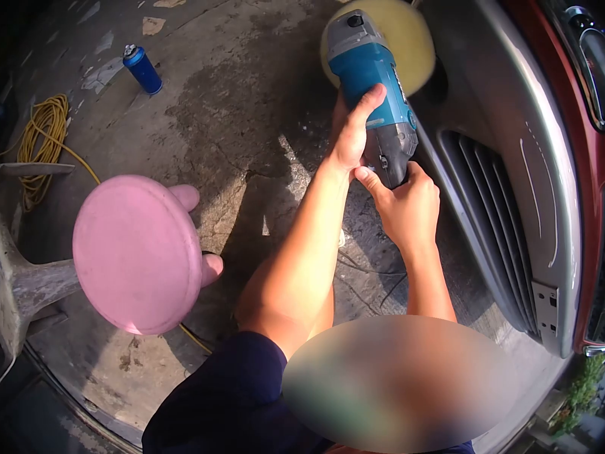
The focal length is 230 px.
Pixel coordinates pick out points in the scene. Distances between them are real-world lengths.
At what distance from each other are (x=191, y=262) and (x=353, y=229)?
490mm

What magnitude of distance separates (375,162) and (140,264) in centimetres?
39.9

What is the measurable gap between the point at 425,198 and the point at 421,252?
2.69 inches

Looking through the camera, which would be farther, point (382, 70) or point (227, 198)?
point (227, 198)

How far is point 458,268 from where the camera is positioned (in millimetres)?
901

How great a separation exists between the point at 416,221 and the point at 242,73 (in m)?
0.659

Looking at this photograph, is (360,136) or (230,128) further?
(230,128)

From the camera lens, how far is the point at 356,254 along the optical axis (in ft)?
2.340

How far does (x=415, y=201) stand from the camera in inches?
10.37

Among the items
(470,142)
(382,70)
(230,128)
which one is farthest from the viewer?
(230,128)

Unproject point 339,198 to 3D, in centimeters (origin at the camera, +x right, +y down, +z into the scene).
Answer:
(5.2, -4.0, 32.6)

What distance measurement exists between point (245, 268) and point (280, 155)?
330 mm

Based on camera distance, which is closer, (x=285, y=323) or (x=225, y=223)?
(x=285, y=323)

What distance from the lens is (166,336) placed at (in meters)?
0.606

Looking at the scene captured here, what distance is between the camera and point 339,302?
758 millimetres

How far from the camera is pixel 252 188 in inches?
24.85

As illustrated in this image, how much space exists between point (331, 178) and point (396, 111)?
0.127m

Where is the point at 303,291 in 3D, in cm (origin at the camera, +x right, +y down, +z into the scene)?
(0.1, 9.0, 32.0)

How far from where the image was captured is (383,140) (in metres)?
0.273

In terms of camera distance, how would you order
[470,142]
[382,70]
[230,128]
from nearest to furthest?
[382,70], [470,142], [230,128]

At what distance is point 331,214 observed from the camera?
1.067ft

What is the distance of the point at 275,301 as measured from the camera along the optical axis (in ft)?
1.016

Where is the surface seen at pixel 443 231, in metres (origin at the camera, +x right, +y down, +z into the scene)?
(0.602, 0.016, 0.863)
